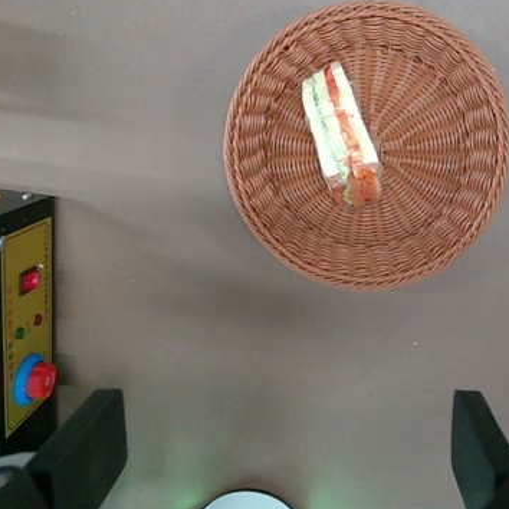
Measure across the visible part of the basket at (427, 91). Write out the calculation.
Physical span ≈ 29.0 cm
Edge pixels: (368, 2), (368, 288)
Span in pixels = 288 − 2 = 286 px
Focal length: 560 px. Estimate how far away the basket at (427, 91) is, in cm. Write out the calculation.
Depth = focal length × physical span / span in pixels = 560 × 29.0 / 286 = 56.8 cm
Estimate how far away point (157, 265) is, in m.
0.667
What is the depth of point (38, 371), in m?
0.639
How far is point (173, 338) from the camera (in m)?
0.688
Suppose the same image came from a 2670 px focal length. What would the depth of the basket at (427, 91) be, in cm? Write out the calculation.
Depth = focal length × physical span / span in pixels = 2670 × 29.0 / 286 = 270.7 cm
